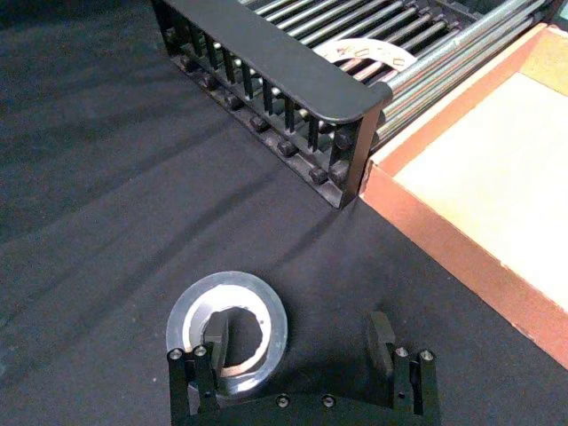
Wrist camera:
Q: What's the range from the camera to the spot at pixel (x=364, y=361)? (Unit: cm) Number only.
A: 18.2
Q: Pick the nearer of the spot at pixel (x=143, y=24) and the spot at pixel (x=363, y=106).
A: spot at pixel (x=363, y=106)
Q: What's the range from the camera to the spot at pixel (x=143, y=155)? (Unit: cm) Number only.
A: 25.8
Q: Quick one: depth of the spot at pixel (x=171, y=51)? (Unit: cm) Number only.
A: 31.4
Q: Checking: how far is the spot at pixel (x=364, y=361) from the spot at pixel (x=171, y=51)? (Unit: cm) Number only.
A: 29.9
